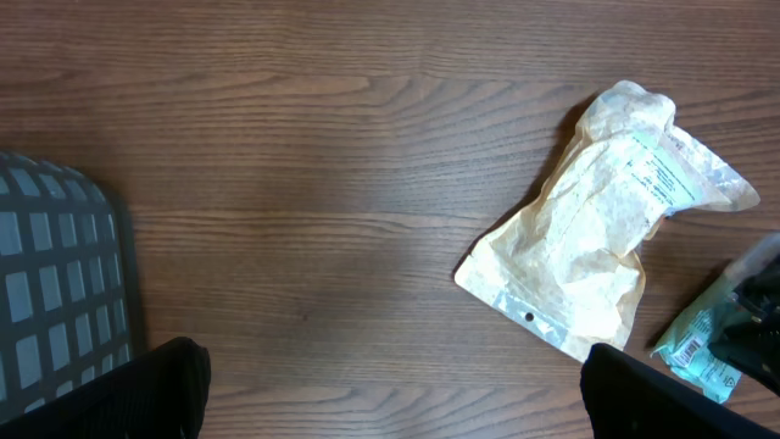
Projected onto the approach axis, the distance from the fingertips to the teal packet comes to 20.3 cm.
To be in line with the teal packet, the fingertips should slide 28.3 cm to the right.
